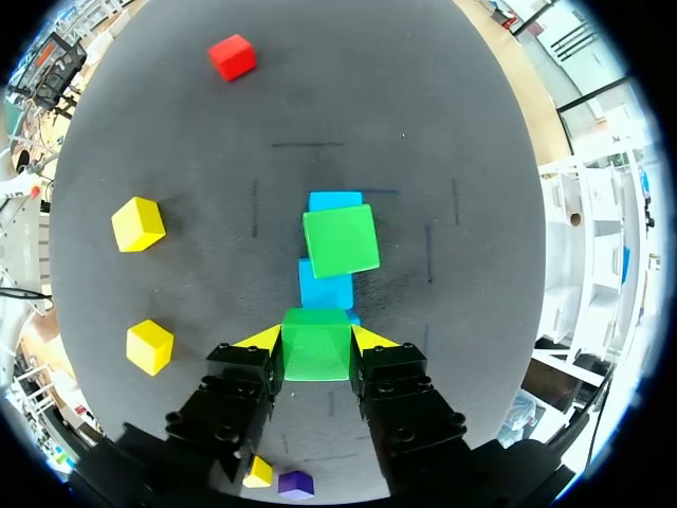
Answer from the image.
Query: Work out how far the point at 489,384 is from the camera's viewpoint. Tell me briefly.
Result: Depth: 17.1 centimetres.
Query: In this picture, how far from the camera is the point at 362,386? Tell me briefly.
Result: Somewhere near 6.9 centimetres.
Query: Determine whether the point at 412,269 is located at a distance greater than 27 centimetres from the camera. Return a boolean.
Result: false
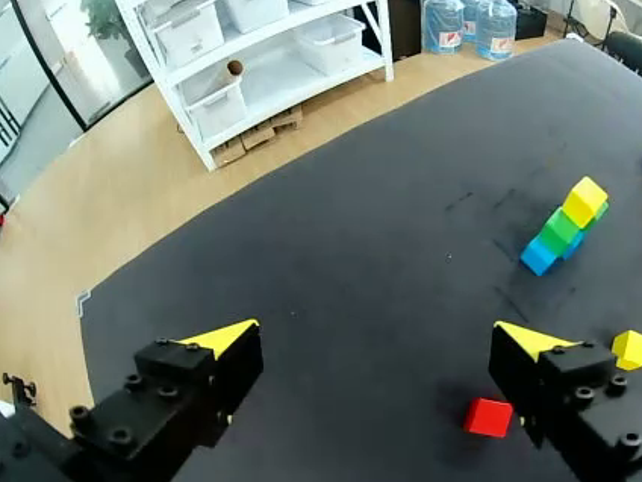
Query: Work out how far the point at 165,131 is from the camera's viewpoint. Tell me briefly.
Result: Depth: 187.1 centimetres.
Query: In this picture, how far from the camera is the point at 236,34? Tell me briefly.
Result: Somewhere near 113.1 centimetres.
Query: Determine whether the point at 450,293 is located at a distance greater than 12 centimetres from the camera. Return a boolean.
Result: true
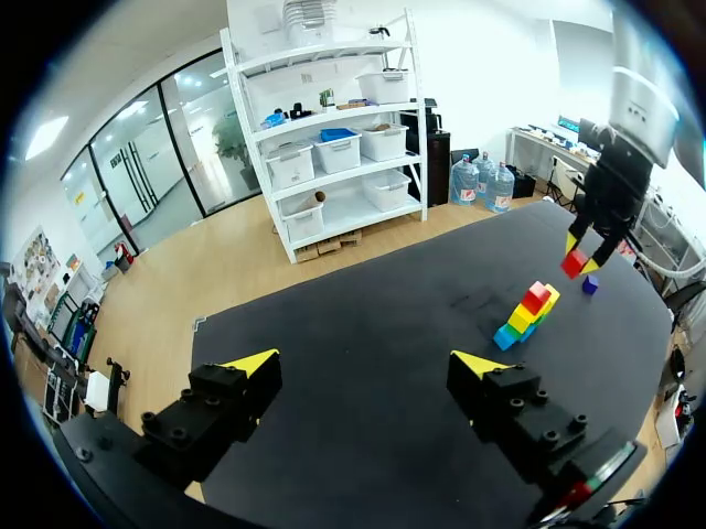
Query: Work out how far the point at 360,468 is from the camera's viewpoint. Tell me briefly.
Result: Depth: 21.6 centimetres.
Query: In this picture, how far from the camera is the point at 243,279? Tell me briefly.
Result: Somewhere near 158.8 centimetres.
Query: Determine whether the point at 436,334 is located at a distance greater than 70 centimetres from the camera. Return a boolean.
Result: false
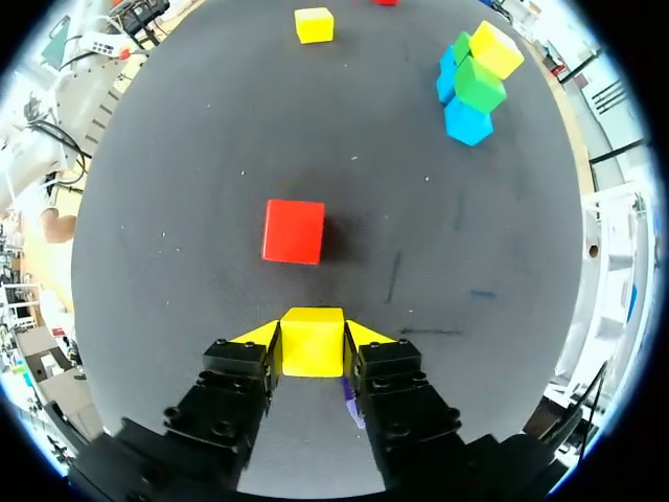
Query: Work out how far the point at 290,381 is from the camera's viewpoint. Tell me briefly.
Result: Depth: 13.7 centimetres.
Query: In this picture, how far from the camera is the point at 368,96? Tell me briefly.
Result: Somewhere near 14.2 centimetres.
Query: Determine whether the point at 216,117 is located at a distance greater than 7 centimetres from the camera. Return a boolean.
Result: true
